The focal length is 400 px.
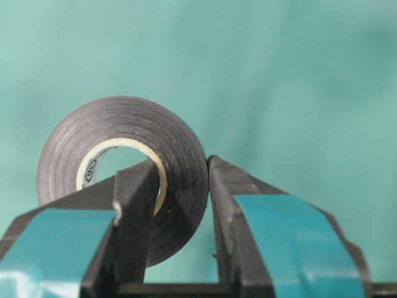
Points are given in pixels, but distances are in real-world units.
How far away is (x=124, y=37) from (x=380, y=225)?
21.1 centimetres

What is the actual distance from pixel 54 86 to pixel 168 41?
0.084 m

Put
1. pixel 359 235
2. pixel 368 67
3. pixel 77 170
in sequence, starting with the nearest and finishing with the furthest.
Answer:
pixel 77 170
pixel 359 235
pixel 368 67

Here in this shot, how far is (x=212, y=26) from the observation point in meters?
0.284

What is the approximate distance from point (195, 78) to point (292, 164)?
8.8 centimetres

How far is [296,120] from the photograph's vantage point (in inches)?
10.52

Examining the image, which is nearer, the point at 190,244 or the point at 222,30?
the point at 190,244

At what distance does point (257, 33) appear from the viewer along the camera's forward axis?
0.927 feet

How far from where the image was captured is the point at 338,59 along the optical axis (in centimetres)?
27.7

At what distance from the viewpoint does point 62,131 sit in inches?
6.08

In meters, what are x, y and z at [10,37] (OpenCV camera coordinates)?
(-0.131, -0.083, 0.284)

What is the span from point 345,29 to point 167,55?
0.126 metres

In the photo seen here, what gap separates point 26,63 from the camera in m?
0.279

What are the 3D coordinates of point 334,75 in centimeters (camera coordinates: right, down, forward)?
(9.5, -5.4, 27.4)

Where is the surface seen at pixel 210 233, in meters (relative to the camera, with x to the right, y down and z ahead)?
(0.009, 0.049, 0.251)

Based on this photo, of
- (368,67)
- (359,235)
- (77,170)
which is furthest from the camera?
(368,67)

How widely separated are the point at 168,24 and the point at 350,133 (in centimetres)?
14.5

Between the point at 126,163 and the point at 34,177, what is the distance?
0.060 metres

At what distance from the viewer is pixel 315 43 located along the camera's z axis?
28.0cm

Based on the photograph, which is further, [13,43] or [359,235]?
[13,43]

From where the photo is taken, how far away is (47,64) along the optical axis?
279 millimetres

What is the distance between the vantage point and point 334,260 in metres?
0.071

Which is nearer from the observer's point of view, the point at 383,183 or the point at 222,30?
the point at 383,183
